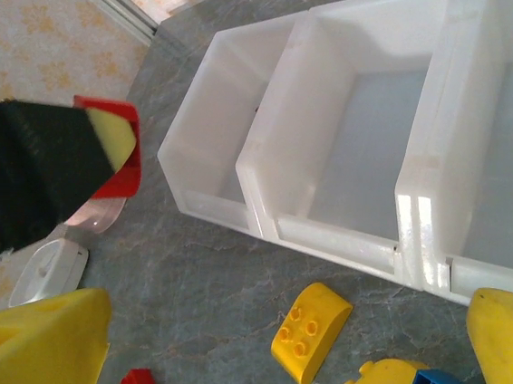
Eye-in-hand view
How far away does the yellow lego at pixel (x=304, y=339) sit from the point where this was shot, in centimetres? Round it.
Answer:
23 cm.
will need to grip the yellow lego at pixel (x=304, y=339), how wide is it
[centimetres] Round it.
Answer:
4 cm.
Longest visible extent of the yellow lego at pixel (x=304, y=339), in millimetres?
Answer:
60 mm.
